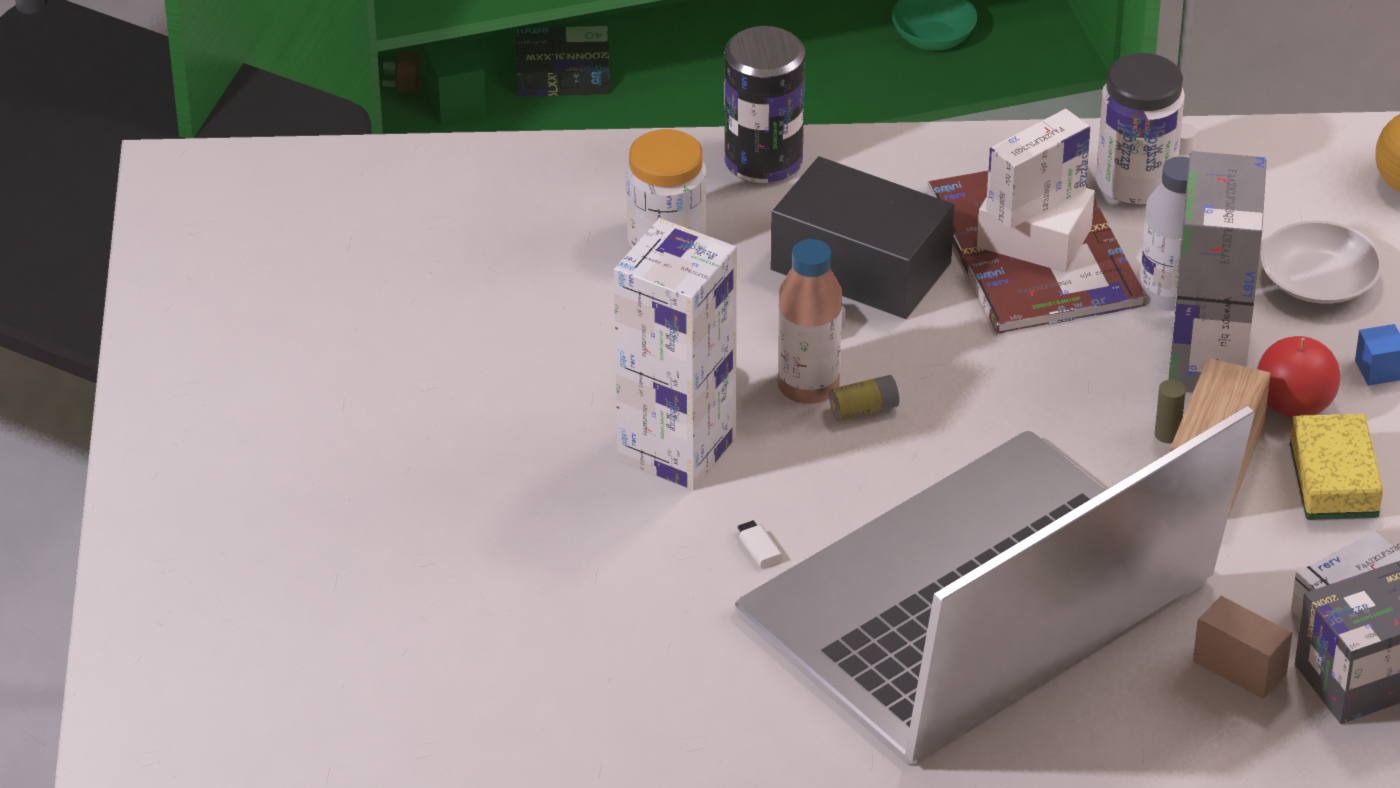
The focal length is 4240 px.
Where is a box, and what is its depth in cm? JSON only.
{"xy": [1038, 168], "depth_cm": 340.1}
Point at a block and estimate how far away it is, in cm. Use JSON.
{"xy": [1379, 354], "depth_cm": 334.4}
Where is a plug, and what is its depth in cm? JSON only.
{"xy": [759, 544], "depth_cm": 322.2}
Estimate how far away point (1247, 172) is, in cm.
328.8
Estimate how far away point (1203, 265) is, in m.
3.27
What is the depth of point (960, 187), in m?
3.53
